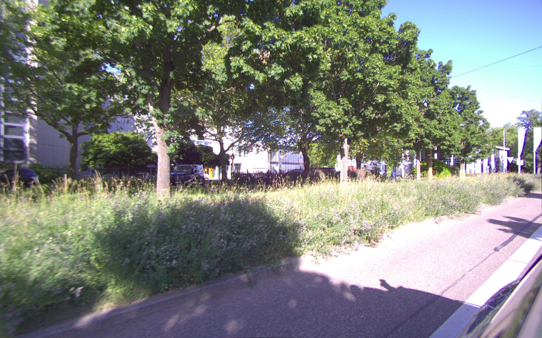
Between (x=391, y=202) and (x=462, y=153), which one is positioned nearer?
(x=391, y=202)

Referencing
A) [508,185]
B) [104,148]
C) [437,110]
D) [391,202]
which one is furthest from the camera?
[104,148]

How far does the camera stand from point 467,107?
33225 mm

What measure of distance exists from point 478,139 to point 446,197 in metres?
29.0

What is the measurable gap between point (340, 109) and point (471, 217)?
8.36 metres

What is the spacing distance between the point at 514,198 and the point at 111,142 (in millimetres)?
31744

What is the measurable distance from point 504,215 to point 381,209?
5.29 meters

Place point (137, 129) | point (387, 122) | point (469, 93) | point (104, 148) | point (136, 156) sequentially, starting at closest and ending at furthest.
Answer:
point (387, 122) → point (137, 129) → point (104, 148) → point (136, 156) → point (469, 93)

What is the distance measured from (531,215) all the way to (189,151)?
28824 mm

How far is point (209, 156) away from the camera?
35923mm

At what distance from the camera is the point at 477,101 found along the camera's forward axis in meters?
33.3

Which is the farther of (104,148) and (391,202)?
(104,148)

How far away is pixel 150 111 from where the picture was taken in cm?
1024

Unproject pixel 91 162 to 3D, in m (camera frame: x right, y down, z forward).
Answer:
(-17.96, -0.31, 28.70)

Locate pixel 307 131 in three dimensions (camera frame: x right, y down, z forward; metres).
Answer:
(4.85, -3.99, 33.52)

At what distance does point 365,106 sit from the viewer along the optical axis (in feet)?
55.4

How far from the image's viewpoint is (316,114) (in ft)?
50.2

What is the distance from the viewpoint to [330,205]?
5.87 meters

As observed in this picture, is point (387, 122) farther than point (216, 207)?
Yes

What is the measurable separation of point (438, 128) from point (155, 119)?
22.6 m

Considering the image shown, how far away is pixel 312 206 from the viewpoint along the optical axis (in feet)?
21.5

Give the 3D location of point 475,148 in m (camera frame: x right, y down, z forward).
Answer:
(24.48, -1.94, 33.00)

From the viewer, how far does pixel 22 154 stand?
26.2 m
